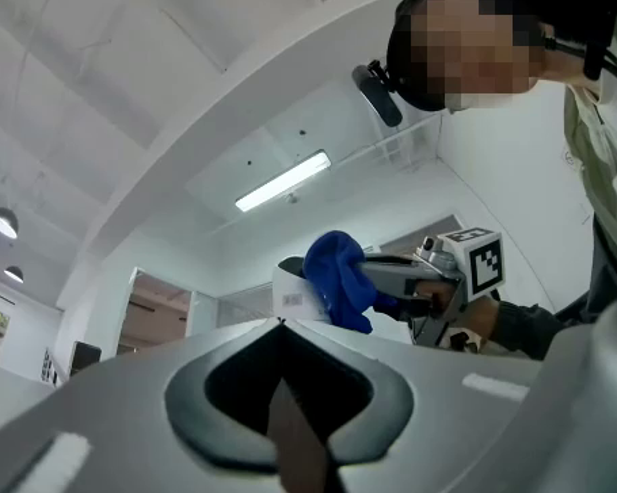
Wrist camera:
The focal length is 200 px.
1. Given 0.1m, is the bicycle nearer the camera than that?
no bicycle in view
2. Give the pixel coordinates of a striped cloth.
no striped cloth in view
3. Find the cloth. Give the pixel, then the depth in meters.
(335,275), 0.22m
